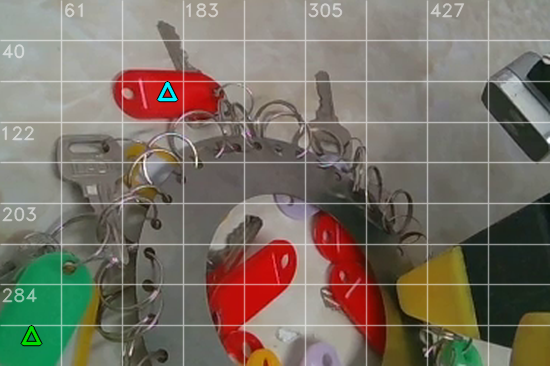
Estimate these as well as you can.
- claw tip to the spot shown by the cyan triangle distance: 15.9cm
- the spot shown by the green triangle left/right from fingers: left: 6.3cm
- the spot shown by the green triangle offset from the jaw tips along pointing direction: 5.5cm
